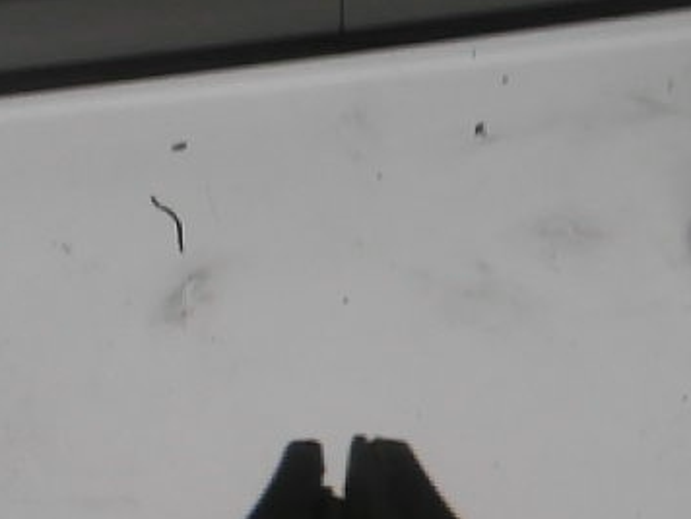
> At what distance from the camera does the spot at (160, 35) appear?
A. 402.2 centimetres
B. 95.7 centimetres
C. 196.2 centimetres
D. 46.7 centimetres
D. 46.7 centimetres
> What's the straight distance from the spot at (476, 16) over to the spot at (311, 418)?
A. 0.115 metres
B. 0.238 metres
B. 0.238 metres
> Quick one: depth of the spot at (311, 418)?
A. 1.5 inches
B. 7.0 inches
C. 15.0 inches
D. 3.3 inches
C. 15.0 inches
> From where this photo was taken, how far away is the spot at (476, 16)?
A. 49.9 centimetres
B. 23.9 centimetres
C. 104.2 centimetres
A. 49.9 centimetres
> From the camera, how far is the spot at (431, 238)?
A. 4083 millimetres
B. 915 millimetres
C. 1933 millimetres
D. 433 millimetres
D. 433 millimetres
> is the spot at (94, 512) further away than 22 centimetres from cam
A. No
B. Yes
B. Yes
